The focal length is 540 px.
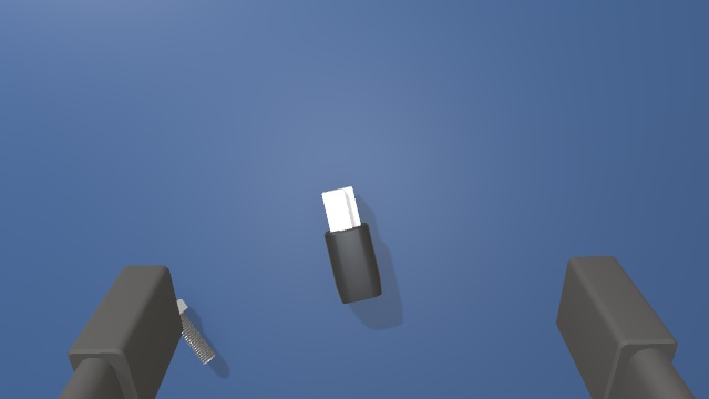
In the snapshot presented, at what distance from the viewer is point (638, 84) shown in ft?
0.685

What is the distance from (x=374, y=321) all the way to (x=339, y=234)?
41mm

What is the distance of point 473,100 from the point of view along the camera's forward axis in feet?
0.682

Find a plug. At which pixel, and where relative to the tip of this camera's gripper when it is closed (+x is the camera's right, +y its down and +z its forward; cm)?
(350, 248), offset (-0.4, -0.3, 8.0)

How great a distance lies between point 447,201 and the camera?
0.690 ft

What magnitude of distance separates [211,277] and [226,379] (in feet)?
0.136

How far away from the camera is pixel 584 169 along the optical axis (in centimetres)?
21.1

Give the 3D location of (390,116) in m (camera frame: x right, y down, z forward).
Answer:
(0.014, -0.032, 0.208)

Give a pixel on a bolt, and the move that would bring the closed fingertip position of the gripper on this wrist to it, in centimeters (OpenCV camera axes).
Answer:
(194,337), offset (-6.4, 3.2, 8.8)

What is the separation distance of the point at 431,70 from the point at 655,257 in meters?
0.116

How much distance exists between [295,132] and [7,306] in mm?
132

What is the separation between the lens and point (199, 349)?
20.5 cm

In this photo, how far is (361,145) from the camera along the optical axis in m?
0.208

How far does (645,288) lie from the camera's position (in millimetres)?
215

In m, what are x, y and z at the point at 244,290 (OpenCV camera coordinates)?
(-0.043, 0.036, 0.211)

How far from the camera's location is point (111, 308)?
0.332 ft
